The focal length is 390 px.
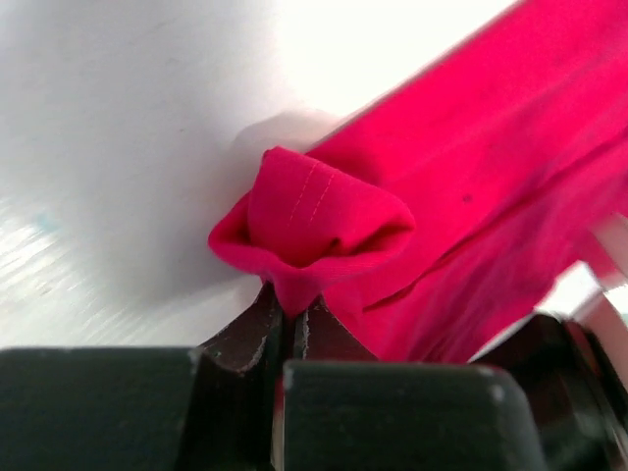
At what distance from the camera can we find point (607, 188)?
0.259 metres

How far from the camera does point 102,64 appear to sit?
96mm

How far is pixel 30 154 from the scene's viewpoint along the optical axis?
0.097 metres

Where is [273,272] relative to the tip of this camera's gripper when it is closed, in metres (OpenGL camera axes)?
(-0.007, 0.007, 0.025)

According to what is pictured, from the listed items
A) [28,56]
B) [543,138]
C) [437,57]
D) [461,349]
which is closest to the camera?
[28,56]

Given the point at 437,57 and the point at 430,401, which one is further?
the point at 437,57

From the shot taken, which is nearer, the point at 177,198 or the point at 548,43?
the point at 177,198

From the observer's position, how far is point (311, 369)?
0.033m

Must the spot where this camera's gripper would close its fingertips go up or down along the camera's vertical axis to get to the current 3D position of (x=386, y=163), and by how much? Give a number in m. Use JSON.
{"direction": "up", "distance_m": 0.047}

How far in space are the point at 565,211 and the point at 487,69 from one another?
0.442 ft

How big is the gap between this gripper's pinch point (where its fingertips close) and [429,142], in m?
0.079

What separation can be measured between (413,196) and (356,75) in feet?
0.198

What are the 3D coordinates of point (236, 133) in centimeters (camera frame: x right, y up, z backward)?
(-2.4, 3.3, -12.2)

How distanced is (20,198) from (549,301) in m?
0.356

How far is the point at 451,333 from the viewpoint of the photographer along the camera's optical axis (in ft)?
0.823

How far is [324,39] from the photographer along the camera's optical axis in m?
0.122

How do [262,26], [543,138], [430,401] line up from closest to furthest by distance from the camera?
[430,401], [262,26], [543,138]

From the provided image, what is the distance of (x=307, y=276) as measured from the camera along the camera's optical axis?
0.125 metres

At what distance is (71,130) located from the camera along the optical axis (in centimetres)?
9.9

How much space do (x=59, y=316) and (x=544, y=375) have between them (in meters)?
0.205

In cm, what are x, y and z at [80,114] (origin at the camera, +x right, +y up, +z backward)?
(-6.0, 3.2, -9.9)

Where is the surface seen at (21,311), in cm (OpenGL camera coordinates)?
(-8.8, -2.2, -11.5)

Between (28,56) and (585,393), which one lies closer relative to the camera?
(28,56)

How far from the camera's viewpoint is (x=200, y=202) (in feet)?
0.417

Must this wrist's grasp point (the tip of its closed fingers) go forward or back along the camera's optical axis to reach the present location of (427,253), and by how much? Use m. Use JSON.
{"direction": "forward", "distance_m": 0.043}

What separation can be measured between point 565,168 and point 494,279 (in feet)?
0.254

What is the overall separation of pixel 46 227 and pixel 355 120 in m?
0.106
